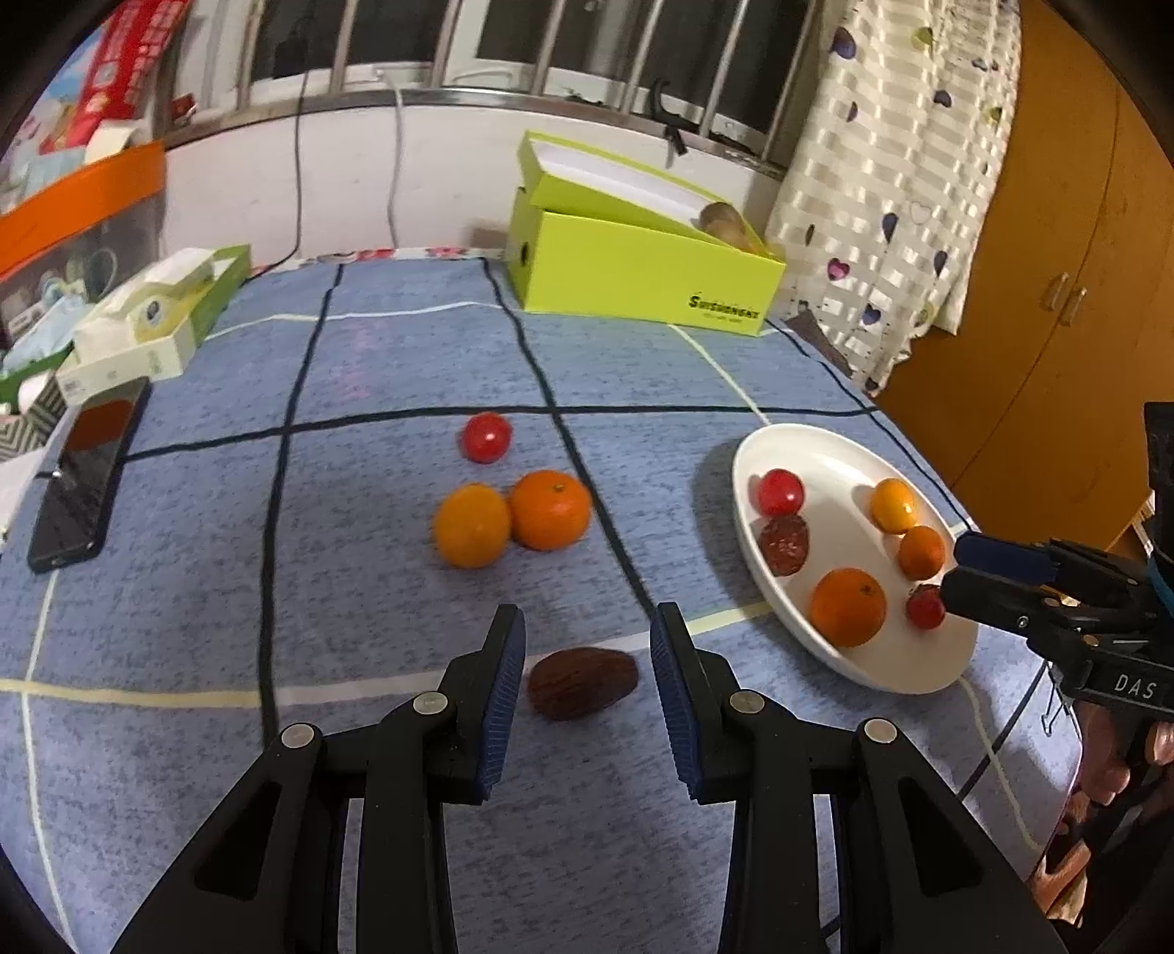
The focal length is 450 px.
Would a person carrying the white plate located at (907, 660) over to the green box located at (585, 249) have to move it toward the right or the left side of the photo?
Left
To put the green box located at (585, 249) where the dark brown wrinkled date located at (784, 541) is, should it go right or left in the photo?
Right
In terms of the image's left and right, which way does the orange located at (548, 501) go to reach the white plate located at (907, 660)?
Right
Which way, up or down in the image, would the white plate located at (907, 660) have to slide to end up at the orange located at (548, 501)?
Up
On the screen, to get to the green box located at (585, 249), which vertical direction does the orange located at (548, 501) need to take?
Up
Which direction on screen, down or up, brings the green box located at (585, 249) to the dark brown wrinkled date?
Down
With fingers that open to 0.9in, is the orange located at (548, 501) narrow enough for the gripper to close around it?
No
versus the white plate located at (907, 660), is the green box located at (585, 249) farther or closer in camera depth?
Farther
